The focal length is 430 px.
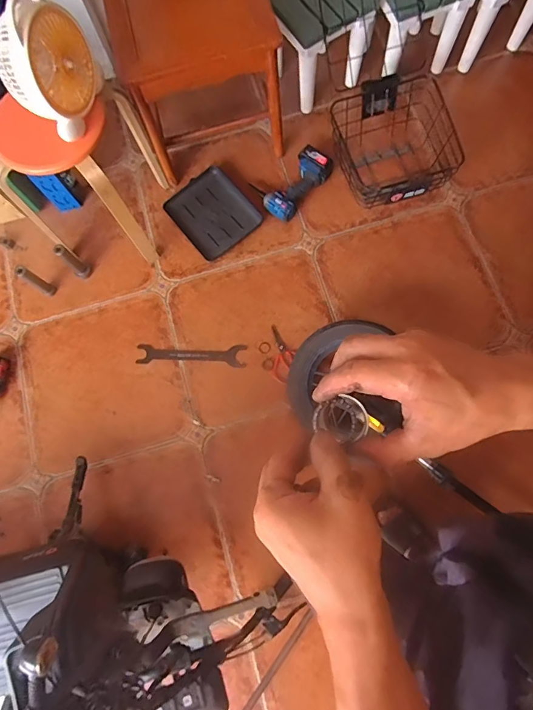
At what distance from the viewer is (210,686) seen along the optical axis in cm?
86.6

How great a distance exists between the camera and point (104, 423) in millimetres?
1273

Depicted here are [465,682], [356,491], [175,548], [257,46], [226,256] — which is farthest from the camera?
[226,256]

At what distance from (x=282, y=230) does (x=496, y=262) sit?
652 millimetres

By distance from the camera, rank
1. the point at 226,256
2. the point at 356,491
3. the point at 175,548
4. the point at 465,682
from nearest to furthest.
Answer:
the point at 356,491, the point at 465,682, the point at 175,548, the point at 226,256

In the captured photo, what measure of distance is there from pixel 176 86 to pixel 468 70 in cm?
98.4

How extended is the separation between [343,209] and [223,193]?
0.394m

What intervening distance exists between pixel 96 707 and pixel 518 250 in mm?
1458

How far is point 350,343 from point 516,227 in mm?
1274

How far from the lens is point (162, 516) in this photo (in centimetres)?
120.5

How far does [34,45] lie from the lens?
2.706 feet

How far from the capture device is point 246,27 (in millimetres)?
998

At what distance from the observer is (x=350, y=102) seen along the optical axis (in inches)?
50.16

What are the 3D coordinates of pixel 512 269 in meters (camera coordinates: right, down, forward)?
(0.731, -0.256, 1.281)

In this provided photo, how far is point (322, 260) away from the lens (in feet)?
4.418

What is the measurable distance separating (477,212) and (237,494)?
111.5 cm

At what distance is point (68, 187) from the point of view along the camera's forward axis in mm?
1387

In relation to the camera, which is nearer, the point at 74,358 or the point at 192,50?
the point at 192,50

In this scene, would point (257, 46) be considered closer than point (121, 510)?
Yes

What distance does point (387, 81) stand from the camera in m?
1.249

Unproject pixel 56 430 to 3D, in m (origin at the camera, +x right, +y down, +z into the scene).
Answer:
(-0.622, 0.223, 1.273)

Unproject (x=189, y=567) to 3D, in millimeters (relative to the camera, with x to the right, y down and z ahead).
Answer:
(-209, 574, 1161)

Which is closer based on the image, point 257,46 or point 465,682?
point 465,682
